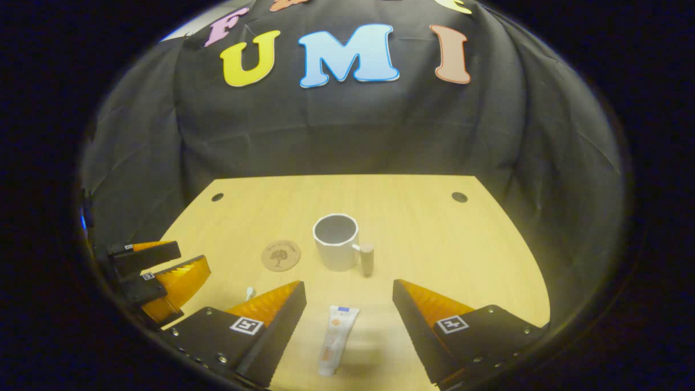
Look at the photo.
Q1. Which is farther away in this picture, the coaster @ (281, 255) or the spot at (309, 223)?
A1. The spot at (309, 223).

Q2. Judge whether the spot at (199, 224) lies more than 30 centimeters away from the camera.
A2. Yep.

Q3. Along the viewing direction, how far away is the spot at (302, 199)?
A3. 57.1 centimeters.

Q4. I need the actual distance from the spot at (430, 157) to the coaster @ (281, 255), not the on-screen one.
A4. 63.6 centimeters.

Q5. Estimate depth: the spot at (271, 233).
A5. 44.3 centimeters.

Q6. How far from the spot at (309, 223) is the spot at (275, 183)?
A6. 29.9 centimeters.

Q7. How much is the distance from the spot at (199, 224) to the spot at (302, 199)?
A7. 39.5 centimeters.

